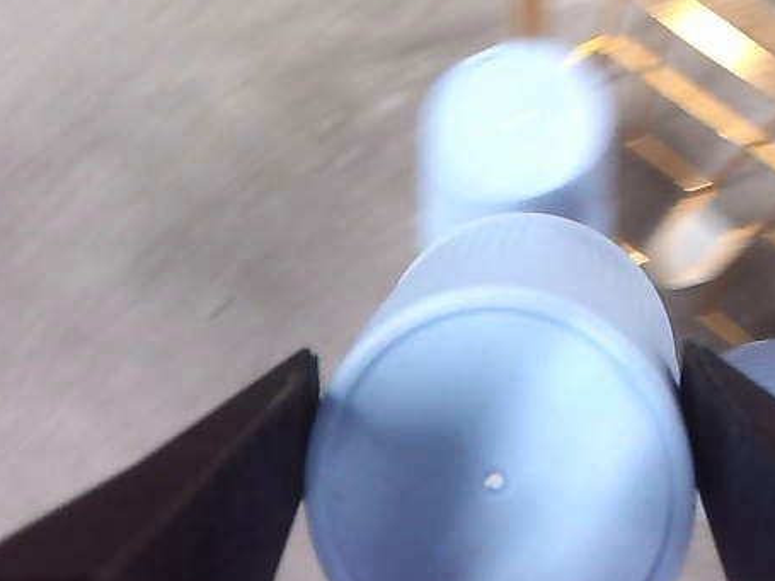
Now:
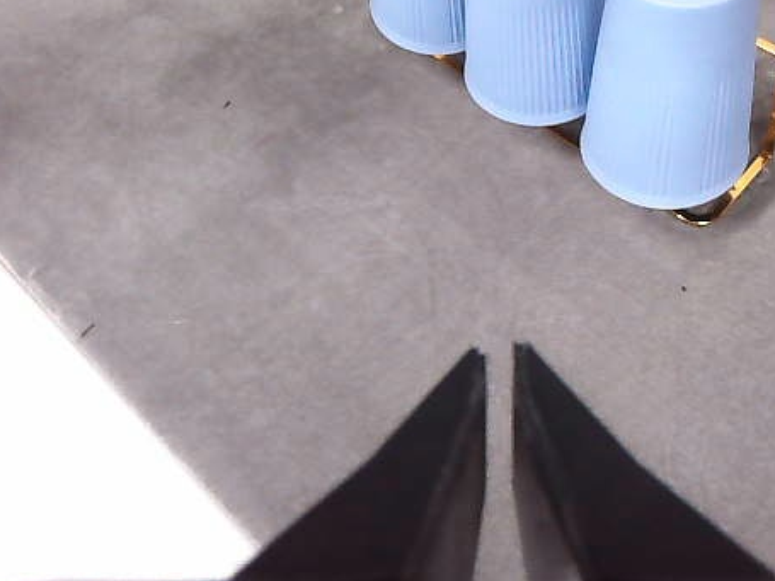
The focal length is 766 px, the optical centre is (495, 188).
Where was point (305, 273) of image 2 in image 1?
hidden
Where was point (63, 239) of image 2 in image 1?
hidden
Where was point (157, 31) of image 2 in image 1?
[109, 186]
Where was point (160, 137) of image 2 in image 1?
[140, 361]
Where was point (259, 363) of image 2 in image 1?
out of view
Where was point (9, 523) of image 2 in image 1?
out of view
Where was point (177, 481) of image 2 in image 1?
out of view
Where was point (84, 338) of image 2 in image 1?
out of view
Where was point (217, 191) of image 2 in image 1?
hidden
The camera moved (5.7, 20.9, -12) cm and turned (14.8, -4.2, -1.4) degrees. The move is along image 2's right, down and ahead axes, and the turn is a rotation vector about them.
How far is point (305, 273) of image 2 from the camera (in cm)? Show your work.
In image 1: hidden, so can't triangulate
Estimated depth: about 41.3 cm
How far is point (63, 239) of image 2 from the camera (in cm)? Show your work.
In image 1: hidden, so can't triangulate
Estimated depth: about 44.4 cm
